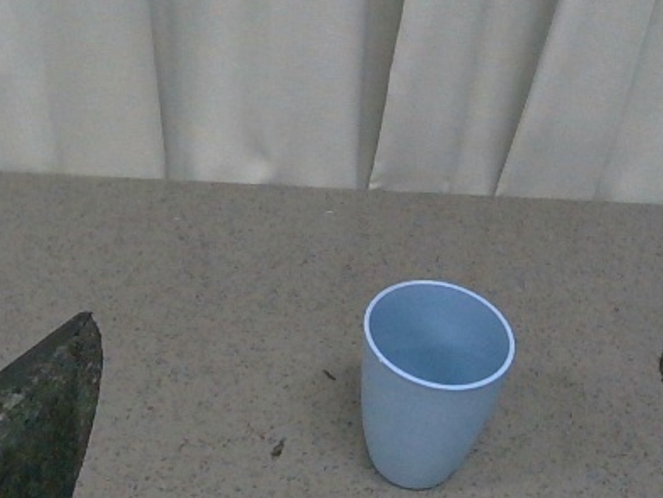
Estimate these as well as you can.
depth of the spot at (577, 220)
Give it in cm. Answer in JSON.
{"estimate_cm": 64.9}

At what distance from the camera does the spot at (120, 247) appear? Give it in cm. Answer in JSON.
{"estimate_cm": 56.1}

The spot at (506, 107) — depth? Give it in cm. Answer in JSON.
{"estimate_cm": 62.8}

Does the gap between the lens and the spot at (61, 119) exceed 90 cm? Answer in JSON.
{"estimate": false}

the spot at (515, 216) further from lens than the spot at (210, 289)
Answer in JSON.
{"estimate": true}

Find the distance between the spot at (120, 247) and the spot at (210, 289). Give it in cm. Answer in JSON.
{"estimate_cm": 9.5}

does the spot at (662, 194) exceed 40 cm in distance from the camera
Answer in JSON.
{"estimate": true}

